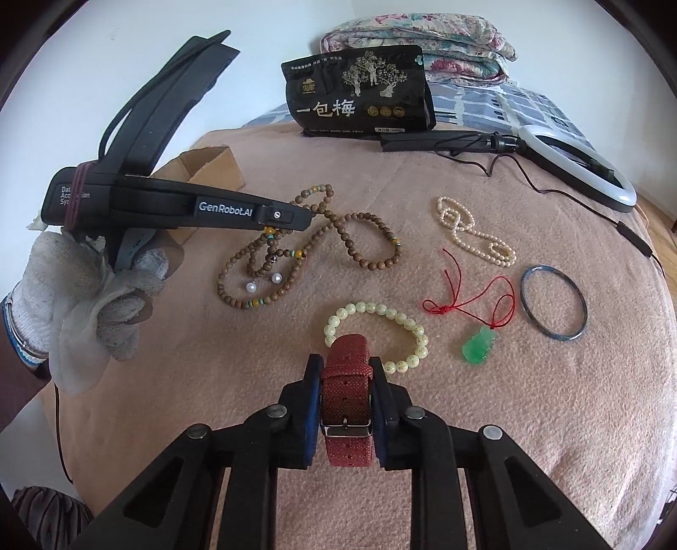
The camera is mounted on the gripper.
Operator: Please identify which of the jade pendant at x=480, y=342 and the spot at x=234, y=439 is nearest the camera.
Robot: In the comparison between the jade pendant at x=480, y=342 and the spot at x=234, y=439, the closer to the camera is the spot at x=234, y=439.
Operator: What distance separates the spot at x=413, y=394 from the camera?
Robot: Measured from the camera, the spot at x=413, y=394 is 14.2cm away.
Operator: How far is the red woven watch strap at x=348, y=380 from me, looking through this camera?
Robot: The distance between the camera and the red woven watch strap at x=348, y=380 comes out to 9.8cm.
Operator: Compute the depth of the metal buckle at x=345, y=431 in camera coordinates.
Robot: The camera sees the metal buckle at x=345, y=431 at a depth of 9.6cm.
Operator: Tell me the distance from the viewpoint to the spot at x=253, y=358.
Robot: The camera sees the spot at x=253, y=358 at a depth of 17.5cm.
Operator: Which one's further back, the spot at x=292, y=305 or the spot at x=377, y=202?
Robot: From the camera's viewpoint, the farther of the spot at x=292, y=305 and the spot at x=377, y=202 is the spot at x=377, y=202.
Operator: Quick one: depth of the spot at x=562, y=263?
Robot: Seen from the camera, the spot at x=562, y=263 lies at a depth of 17.2cm.
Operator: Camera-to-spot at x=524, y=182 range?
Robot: In camera coordinates, the spot at x=524, y=182 has a depth of 24.5cm.
